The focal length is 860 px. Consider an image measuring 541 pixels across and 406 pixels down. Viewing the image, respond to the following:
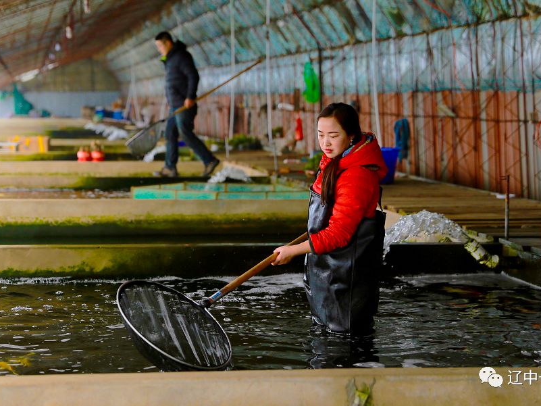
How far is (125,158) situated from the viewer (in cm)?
1646

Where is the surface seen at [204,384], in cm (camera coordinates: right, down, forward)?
(-23, 62, 297)

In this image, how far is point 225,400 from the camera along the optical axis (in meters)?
2.98

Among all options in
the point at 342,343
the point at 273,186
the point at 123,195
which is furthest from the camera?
the point at 123,195

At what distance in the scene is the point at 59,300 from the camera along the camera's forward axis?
5.62 meters

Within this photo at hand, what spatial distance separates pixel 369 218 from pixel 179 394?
119 cm

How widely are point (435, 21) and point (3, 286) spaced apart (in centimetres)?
654

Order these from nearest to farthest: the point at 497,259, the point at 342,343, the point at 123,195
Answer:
1. the point at 342,343
2. the point at 497,259
3. the point at 123,195

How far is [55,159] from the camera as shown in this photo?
52.7 ft

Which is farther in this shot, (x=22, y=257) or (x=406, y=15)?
(x=406, y=15)

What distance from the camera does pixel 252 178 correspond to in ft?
36.1

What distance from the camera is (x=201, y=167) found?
1249 cm

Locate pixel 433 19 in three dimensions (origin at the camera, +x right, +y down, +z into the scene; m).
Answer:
(1.98, -2.22, 10.49)

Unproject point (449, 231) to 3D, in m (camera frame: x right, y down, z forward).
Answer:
(1.32, 0.21, 6.38)

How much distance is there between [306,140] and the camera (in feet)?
53.4

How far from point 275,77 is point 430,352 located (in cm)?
1510

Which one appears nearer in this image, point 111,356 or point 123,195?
point 111,356

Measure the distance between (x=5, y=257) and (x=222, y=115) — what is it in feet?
60.1

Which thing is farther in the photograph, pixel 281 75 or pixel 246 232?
pixel 281 75

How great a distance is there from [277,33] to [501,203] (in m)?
10.4

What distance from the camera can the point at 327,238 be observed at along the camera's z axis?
3.61m

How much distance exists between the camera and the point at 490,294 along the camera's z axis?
5.57 meters

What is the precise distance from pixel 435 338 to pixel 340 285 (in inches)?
40.8
